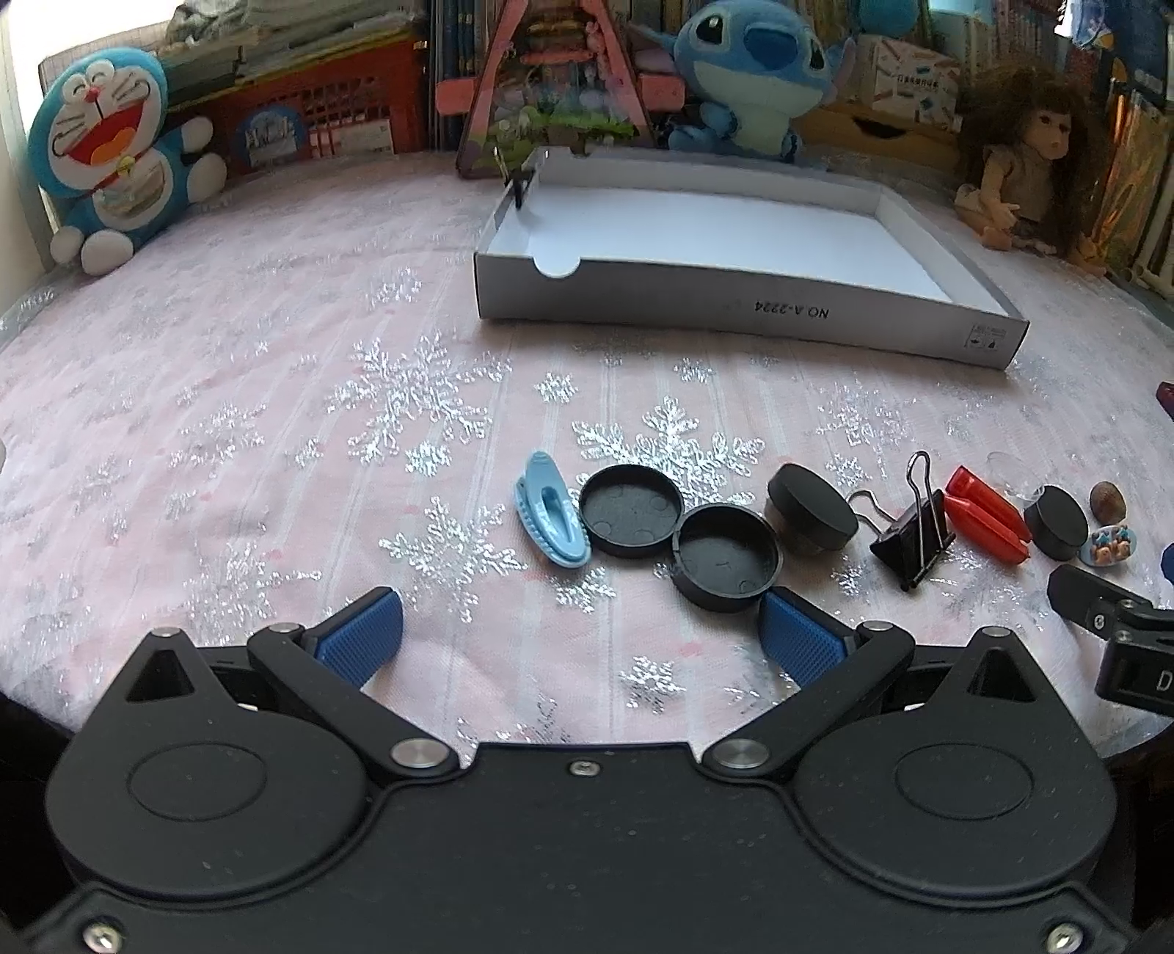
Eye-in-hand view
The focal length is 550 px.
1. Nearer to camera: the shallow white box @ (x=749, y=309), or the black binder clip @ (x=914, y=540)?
the black binder clip
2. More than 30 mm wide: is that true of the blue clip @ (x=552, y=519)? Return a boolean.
false
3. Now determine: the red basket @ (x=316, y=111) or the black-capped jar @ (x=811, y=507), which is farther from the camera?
the red basket
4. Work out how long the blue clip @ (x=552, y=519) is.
36 mm
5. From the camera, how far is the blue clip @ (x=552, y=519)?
167 mm
